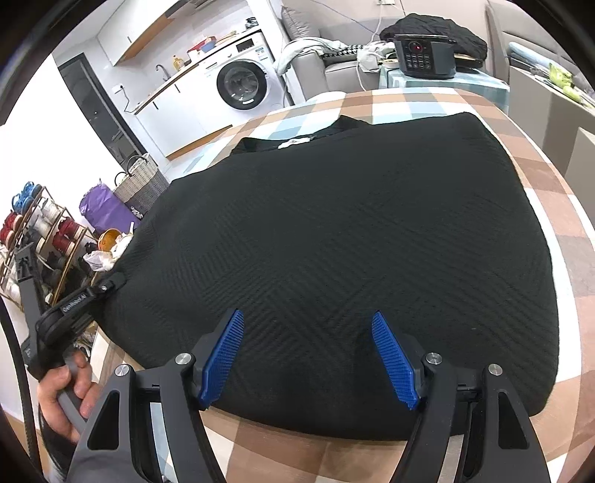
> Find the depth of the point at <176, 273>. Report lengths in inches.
8.5
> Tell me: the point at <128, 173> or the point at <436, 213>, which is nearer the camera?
point at <436, 213>
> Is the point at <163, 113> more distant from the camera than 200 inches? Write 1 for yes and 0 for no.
0
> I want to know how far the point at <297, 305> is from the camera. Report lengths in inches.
6.1
